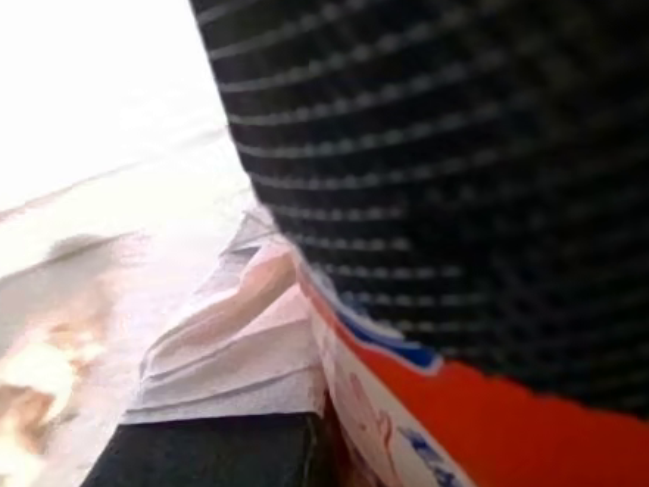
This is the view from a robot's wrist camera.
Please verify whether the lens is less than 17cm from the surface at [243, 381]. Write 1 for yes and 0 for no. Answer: 1
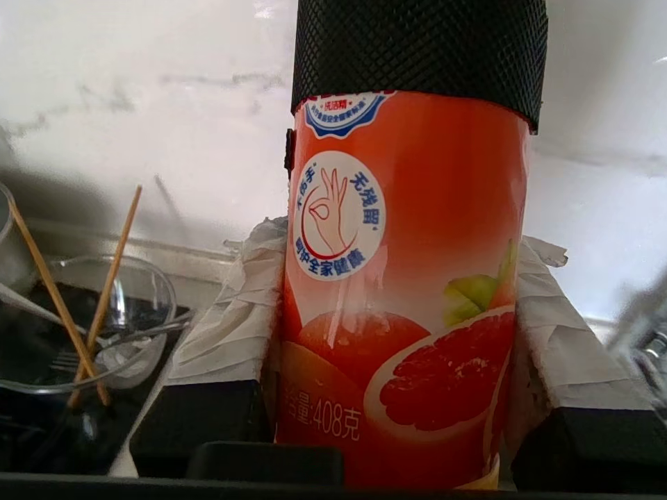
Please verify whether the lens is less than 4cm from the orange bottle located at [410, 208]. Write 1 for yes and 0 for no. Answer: 0
